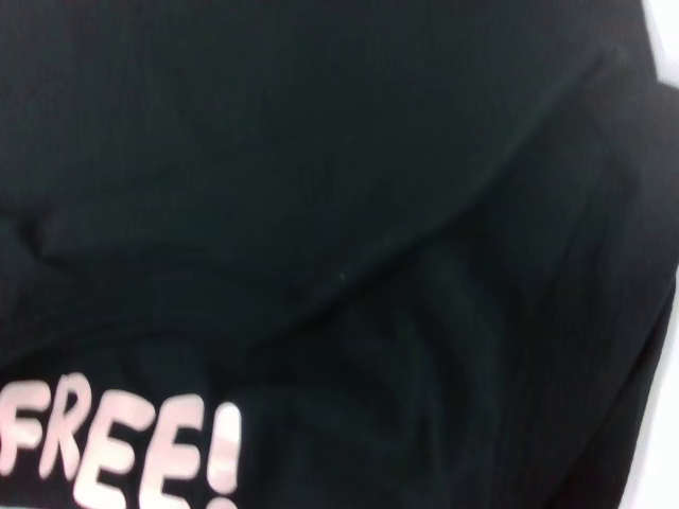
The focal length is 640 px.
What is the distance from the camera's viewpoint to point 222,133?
13.06 inches

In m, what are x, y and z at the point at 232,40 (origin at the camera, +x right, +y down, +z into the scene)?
(-0.058, -0.111, 0.332)

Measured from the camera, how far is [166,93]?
0.34 meters

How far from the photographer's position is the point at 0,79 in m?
0.41

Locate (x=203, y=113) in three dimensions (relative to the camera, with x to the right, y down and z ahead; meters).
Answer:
(-0.074, -0.074, 0.335)

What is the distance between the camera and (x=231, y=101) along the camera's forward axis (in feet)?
1.08

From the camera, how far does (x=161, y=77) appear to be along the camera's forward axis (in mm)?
347

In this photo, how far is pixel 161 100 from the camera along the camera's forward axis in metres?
0.34

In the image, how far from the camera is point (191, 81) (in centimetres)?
34.0

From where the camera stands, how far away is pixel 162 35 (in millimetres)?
352

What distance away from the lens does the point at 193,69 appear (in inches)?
13.39
